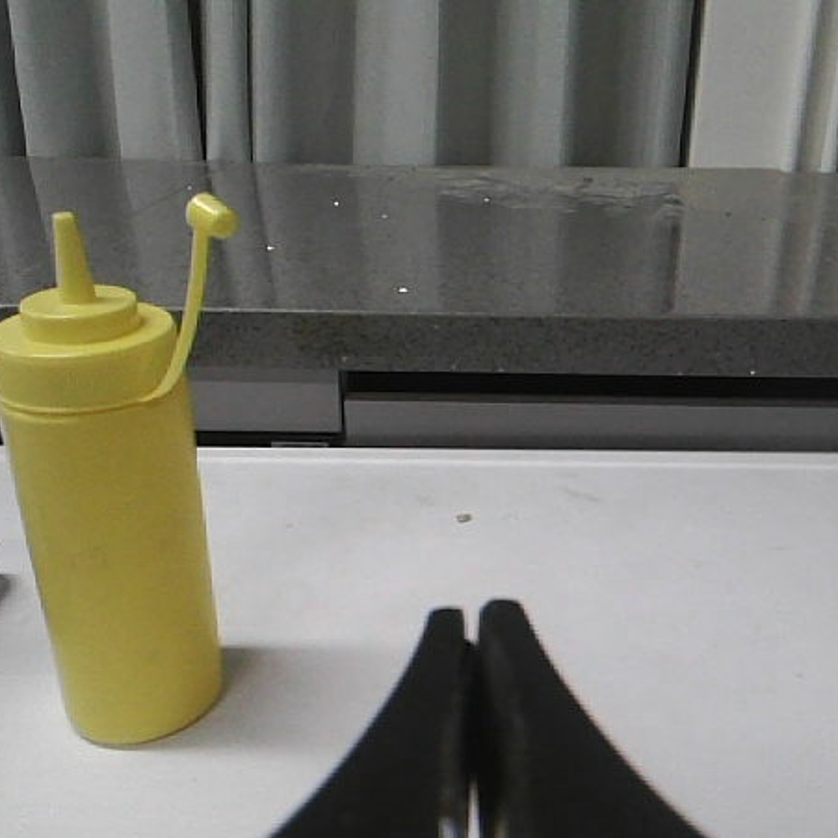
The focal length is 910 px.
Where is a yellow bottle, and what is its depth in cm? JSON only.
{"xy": [90, 363], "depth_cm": 29.8}
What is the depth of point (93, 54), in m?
1.131
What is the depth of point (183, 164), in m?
1.102
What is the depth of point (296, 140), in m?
1.153
